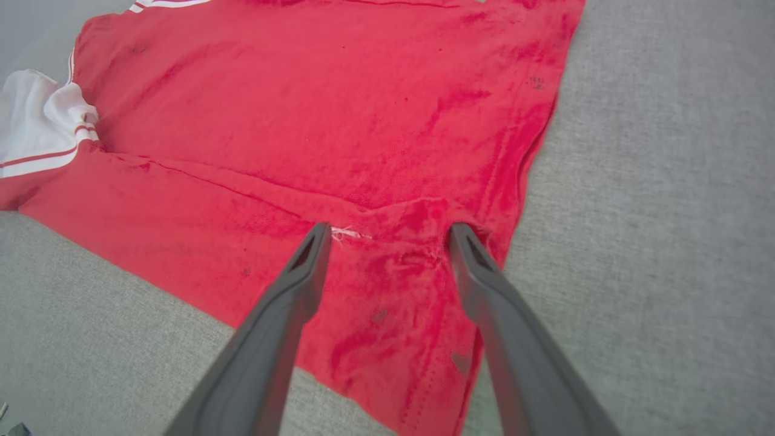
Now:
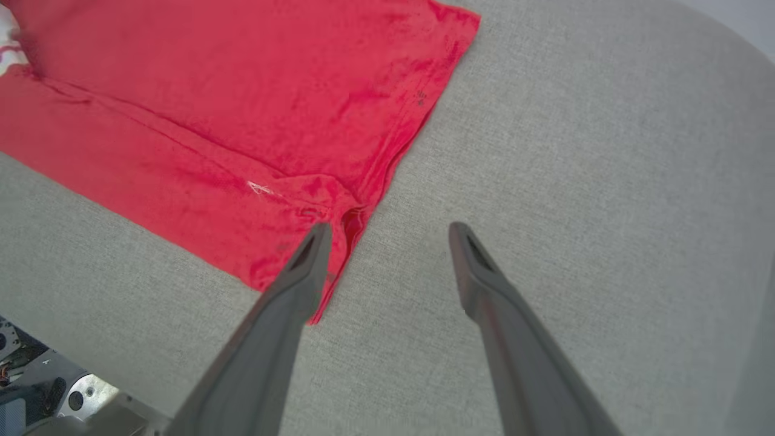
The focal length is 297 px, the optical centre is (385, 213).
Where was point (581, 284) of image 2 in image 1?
out of view
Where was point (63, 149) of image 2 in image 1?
[116, 223]
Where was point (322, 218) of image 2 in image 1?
[435, 265]
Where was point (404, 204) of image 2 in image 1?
[555, 226]
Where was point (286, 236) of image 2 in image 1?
[383, 298]
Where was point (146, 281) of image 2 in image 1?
[188, 385]
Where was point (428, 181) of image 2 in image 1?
[584, 186]
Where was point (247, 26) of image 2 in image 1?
[312, 66]
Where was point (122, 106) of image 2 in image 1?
[180, 168]
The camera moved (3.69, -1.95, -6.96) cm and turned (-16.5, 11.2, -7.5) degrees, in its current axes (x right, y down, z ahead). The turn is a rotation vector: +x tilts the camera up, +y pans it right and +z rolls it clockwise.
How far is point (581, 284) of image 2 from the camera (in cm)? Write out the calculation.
Same point in image 1: out of view, so can't triangulate
Estimated depth ≈ 21.0 cm
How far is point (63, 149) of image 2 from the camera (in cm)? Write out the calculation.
Same point in image 1: (116, 223)
Lens distortion: too large to triangulate
Estimated depth ≈ 21.5 cm
